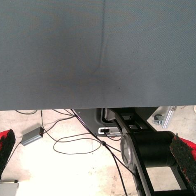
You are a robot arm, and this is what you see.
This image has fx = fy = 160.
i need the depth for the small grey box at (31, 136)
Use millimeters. Around 1345 millimeters.
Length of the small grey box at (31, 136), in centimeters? Best guess, 22.1 centimeters.
